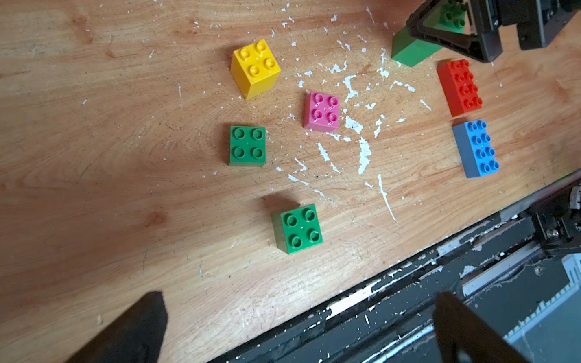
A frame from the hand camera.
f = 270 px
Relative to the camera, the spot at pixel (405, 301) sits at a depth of 29 cm.
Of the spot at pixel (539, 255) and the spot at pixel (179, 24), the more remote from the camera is the spot at pixel (539, 255).
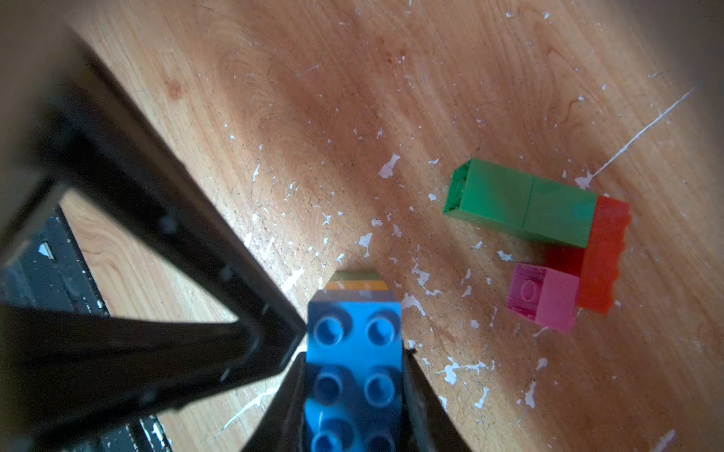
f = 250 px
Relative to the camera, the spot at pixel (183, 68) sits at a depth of 19 cm.
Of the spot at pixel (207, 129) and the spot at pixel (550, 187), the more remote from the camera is the spot at pixel (207, 129).
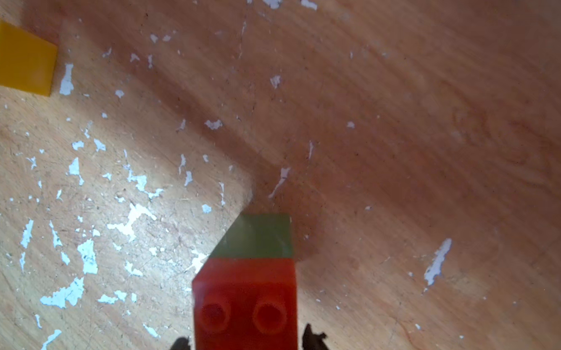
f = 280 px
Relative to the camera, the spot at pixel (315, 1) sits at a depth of 17 cm.
